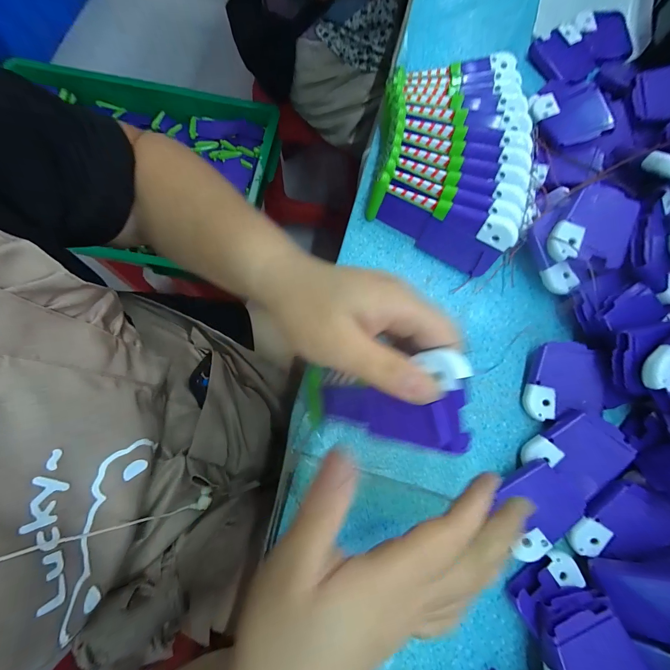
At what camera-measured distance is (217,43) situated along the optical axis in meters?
1.472

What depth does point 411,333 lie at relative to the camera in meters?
0.158

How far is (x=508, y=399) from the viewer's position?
0.803 feet

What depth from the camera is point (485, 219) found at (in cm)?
22.6

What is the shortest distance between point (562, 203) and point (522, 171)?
4.1 centimetres

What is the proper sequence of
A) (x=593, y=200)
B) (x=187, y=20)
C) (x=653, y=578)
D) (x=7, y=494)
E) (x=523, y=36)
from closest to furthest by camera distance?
1. (x=7, y=494)
2. (x=653, y=578)
3. (x=593, y=200)
4. (x=523, y=36)
5. (x=187, y=20)

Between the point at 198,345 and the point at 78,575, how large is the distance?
0.229m

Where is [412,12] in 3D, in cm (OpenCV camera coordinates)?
(8.6, -35.7, 33.1)

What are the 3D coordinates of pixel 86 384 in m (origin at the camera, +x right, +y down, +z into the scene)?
(-0.159, 0.031, 0.192)

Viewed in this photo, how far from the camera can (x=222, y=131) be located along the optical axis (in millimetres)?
607

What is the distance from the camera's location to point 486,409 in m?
0.243

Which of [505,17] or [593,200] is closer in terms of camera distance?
[593,200]

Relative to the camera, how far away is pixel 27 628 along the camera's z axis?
153 mm

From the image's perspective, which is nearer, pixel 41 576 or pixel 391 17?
pixel 41 576

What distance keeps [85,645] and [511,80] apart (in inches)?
28.95

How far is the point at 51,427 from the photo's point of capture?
7.09 inches

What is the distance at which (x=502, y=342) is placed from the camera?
25.5cm

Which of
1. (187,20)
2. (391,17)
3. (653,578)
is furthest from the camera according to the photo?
(187,20)

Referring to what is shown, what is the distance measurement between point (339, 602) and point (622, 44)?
1.762 feet

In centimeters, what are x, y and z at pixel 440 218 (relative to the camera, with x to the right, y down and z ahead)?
(8.5, -9.4, 24.1)

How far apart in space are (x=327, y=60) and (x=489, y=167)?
43.5 centimetres

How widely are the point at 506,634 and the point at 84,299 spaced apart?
35.8cm
